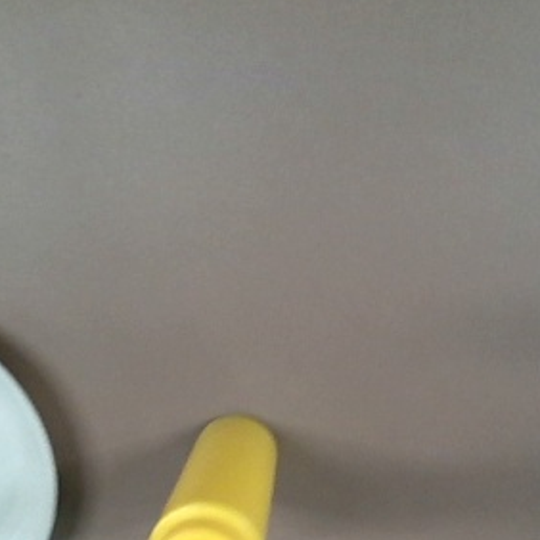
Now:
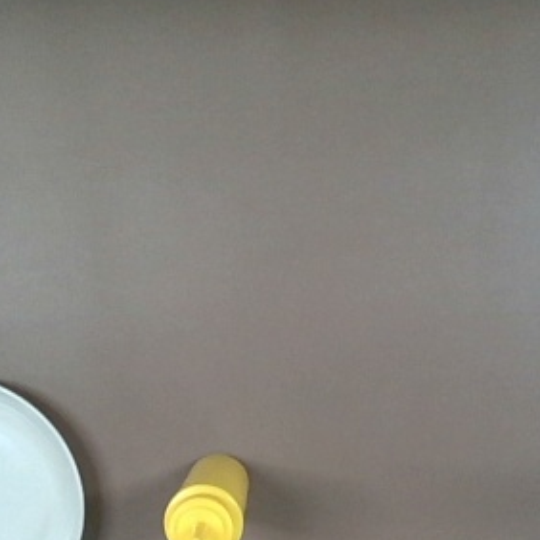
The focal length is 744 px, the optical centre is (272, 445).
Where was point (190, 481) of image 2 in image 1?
[193, 473]
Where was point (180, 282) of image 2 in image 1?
[188, 170]
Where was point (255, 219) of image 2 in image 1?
[299, 75]
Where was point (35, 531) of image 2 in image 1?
out of view
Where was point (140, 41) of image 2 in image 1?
out of view
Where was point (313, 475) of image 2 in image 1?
[364, 447]
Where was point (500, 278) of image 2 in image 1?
out of view
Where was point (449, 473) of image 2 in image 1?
out of view
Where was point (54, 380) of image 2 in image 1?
[13, 307]
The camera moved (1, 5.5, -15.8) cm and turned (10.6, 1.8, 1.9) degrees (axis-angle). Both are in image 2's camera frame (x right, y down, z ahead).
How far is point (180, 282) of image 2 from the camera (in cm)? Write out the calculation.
Match in image 1: (188, 170)
Lens distortion: small
With the camera's turn undone = (188, 170) rotated by (-10.6, -1.8, -1.9) degrees = (162, 320)
Shift in y = 320 − 282 = 38 px
Pixels from centre = 320 − 445 = -125 px
Depth = (focal length × move down − pixels from centre × move ahead) / shift = (744 × 5.5 − (-125) × (-15.8)) / 38 = (4092 − 1975) / 38 = 2117 / 38 = 55.7 cm
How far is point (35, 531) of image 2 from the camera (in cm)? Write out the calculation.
Match in image 1: out of view, so can't triangulate
Estimated depth ≈ 58.4 cm
